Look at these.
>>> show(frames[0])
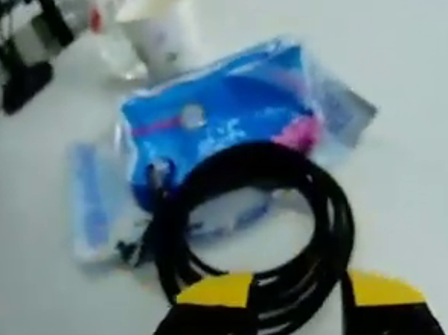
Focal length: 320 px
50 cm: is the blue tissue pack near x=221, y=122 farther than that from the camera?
No
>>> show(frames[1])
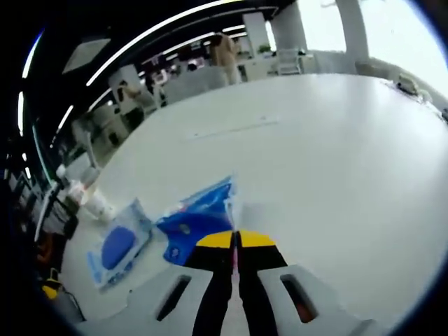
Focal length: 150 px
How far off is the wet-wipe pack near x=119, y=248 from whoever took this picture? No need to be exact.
18 cm
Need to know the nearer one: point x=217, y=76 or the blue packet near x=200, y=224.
The blue packet near x=200, y=224
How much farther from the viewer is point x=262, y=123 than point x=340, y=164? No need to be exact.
17 cm
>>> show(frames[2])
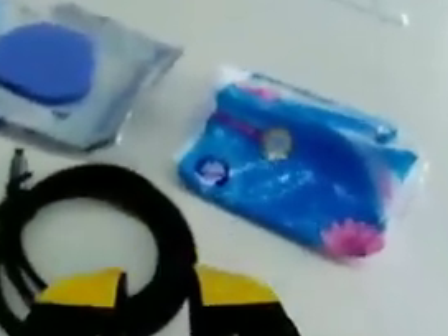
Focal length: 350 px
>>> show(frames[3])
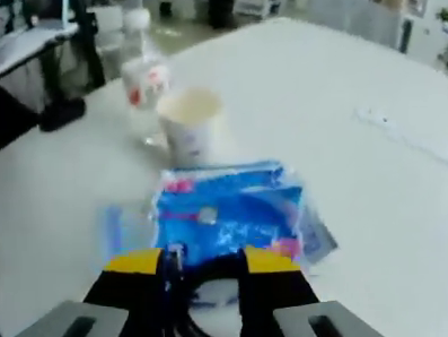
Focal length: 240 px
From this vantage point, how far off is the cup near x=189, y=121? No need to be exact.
22 cm
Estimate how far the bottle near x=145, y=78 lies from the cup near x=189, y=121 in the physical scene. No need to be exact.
7 cm
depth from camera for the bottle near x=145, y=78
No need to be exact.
24 cm
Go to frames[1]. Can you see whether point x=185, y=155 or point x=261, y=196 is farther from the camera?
Point x=185, y=155
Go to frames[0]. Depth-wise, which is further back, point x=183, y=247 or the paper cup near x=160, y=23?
The paper cup near x=160, y=23
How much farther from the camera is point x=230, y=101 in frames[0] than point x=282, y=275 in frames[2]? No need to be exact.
4 cm
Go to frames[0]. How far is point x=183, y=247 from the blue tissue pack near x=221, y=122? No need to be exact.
9 cm
